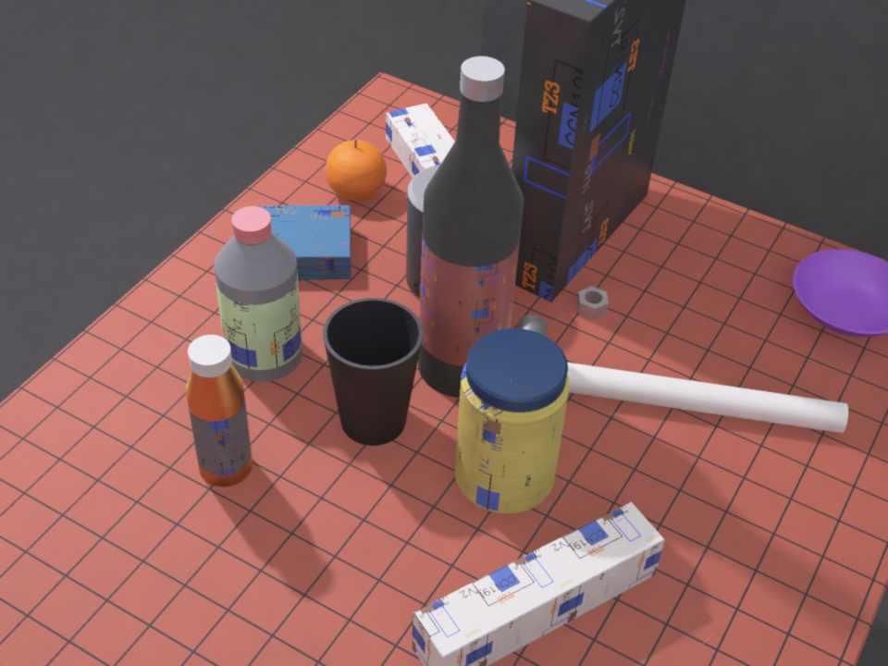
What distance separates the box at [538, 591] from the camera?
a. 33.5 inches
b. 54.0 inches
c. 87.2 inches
a
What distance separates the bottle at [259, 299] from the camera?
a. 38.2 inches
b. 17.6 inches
a
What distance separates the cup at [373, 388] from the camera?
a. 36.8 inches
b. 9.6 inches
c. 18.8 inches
a
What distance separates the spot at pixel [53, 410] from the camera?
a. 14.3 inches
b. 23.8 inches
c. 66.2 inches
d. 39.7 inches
d
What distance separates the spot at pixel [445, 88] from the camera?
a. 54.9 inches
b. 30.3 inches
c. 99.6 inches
c
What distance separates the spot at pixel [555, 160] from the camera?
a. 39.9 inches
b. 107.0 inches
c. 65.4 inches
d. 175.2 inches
a
